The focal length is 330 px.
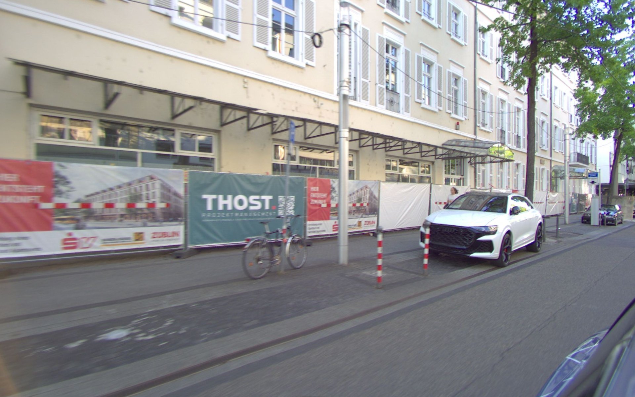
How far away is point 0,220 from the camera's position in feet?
19.1

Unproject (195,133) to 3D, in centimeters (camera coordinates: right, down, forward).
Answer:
(-313, -157, 870)

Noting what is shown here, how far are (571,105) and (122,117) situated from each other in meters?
39.4

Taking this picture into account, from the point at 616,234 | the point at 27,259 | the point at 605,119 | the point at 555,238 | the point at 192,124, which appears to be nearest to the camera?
the point at 27,259

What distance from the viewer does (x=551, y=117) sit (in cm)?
2843

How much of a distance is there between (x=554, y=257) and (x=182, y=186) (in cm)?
985

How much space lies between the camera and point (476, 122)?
1902 cm

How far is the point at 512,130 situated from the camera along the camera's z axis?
2240 centimetres

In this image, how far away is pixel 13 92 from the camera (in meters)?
6.27

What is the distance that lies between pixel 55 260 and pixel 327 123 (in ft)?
22.8

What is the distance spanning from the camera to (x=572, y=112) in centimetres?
3242

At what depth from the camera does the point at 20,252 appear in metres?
5.94

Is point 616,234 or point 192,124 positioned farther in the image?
point 616,234

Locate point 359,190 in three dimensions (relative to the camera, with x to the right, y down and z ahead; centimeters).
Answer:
(160, -16, 1144)

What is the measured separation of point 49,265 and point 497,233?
30.8 feet

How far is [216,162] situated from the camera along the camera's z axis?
9.04m

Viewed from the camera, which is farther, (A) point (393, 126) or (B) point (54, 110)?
(A) point (393, 126)

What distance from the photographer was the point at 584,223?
1937cm

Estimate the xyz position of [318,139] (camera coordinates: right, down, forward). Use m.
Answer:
(0.18, -1.81, 11.21)

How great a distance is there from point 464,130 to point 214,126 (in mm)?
14190

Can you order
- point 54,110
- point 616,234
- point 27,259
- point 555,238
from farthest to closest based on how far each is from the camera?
point 616,234 > point 555,238 > point 54,110 > point 27,259

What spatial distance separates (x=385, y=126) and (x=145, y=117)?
361 inches

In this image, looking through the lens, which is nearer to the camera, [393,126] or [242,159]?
[242,159]
